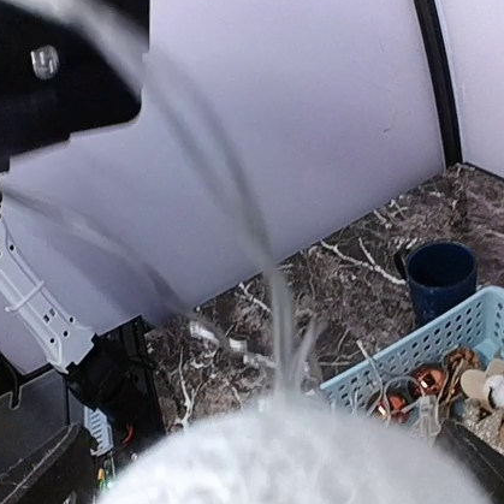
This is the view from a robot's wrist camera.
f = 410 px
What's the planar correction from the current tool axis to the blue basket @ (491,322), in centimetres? right: 26.5, down: 17.6
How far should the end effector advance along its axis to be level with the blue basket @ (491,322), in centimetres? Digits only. 28.3
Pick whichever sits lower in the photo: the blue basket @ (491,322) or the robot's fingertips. the robot's fingertips
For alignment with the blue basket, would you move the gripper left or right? right
